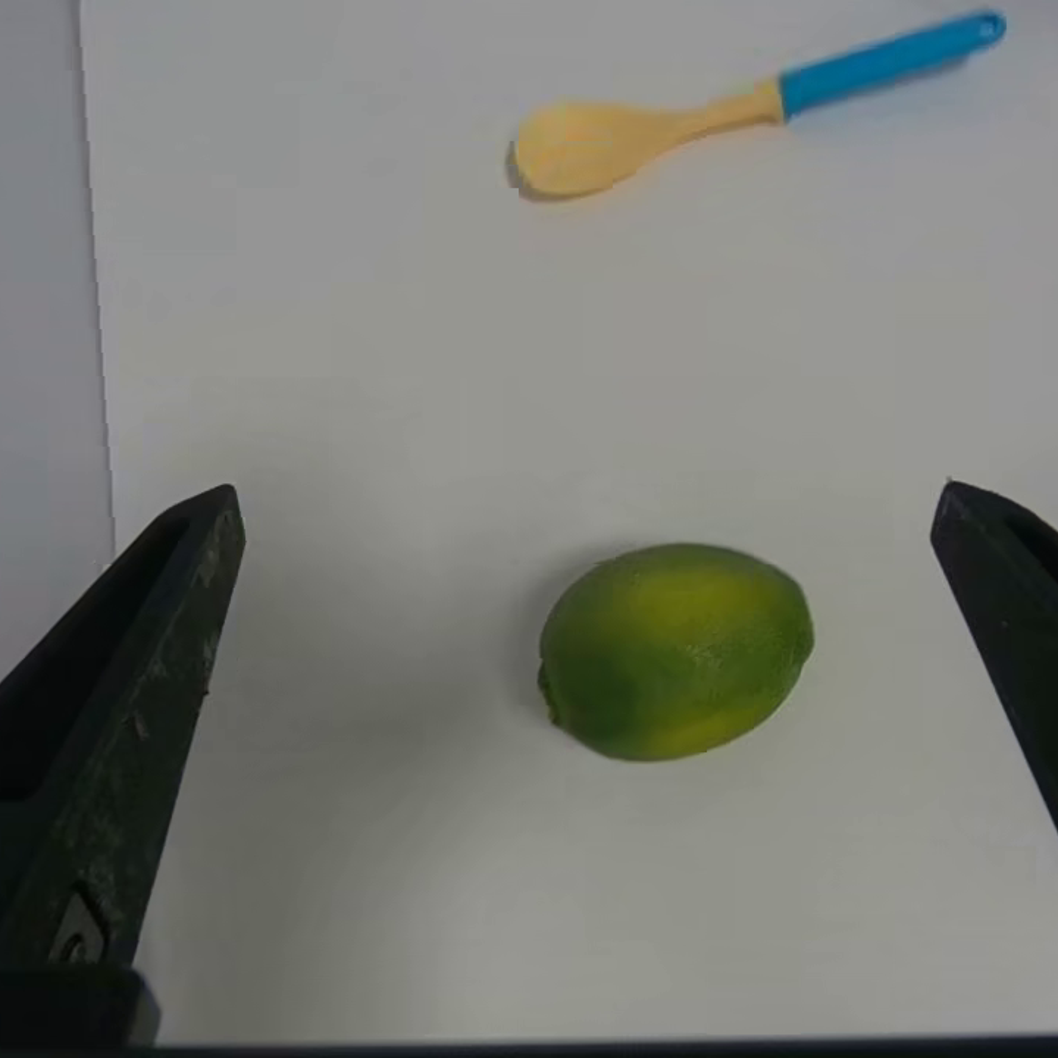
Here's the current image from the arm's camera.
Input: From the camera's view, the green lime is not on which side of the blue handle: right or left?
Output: right
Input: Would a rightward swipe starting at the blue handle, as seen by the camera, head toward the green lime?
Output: no
